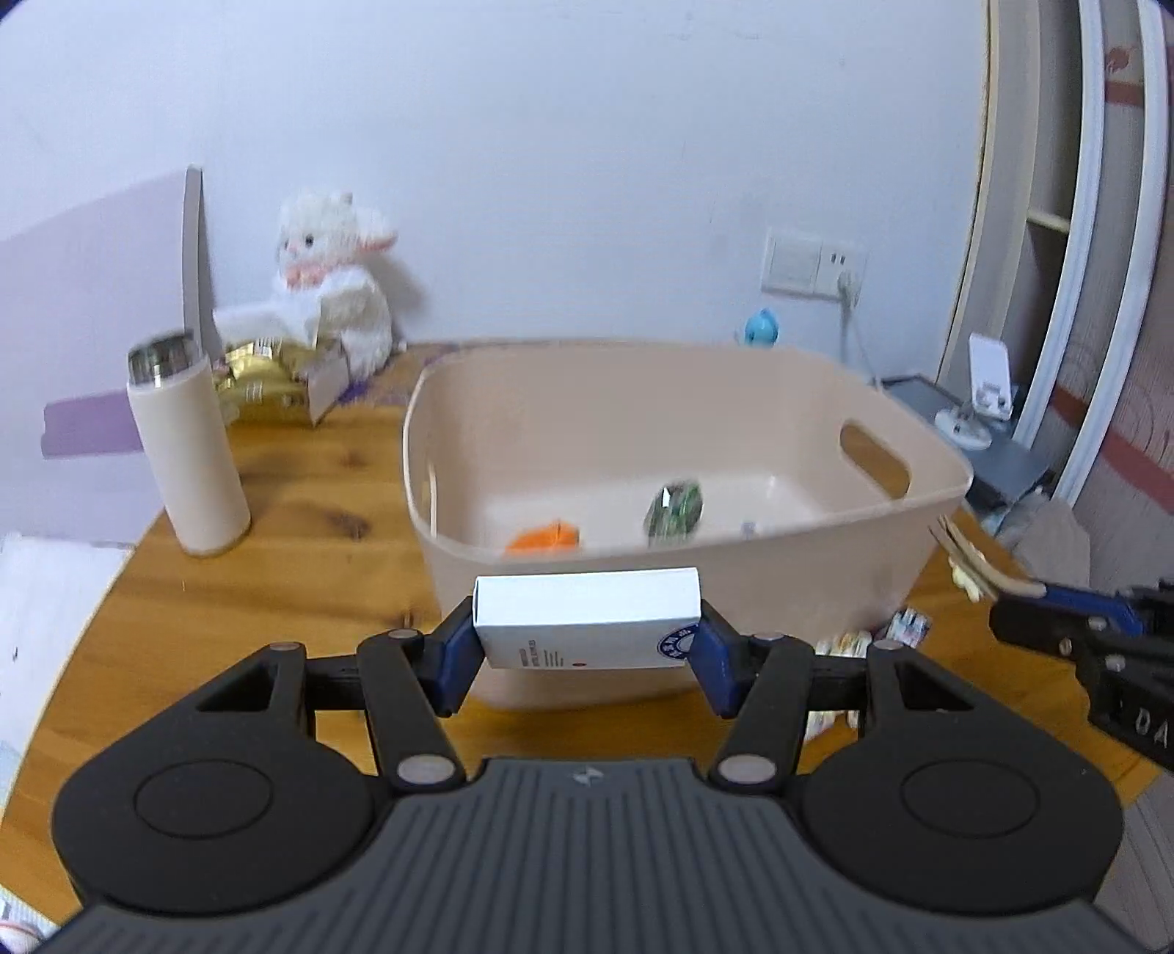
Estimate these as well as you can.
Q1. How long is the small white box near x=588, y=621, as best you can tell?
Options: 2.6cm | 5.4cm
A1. 5.4cm

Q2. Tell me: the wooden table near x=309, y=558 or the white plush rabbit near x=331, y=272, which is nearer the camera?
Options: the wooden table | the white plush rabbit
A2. the wooden table

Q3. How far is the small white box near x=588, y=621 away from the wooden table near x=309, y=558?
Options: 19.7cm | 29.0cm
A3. 29.0cm

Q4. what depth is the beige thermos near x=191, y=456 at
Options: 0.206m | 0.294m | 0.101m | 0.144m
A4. 0.294m

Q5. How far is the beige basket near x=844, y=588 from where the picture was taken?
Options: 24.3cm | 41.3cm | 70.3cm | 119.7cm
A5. 24.3cm

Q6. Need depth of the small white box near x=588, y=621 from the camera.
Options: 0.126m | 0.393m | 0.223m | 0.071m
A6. 0.126m

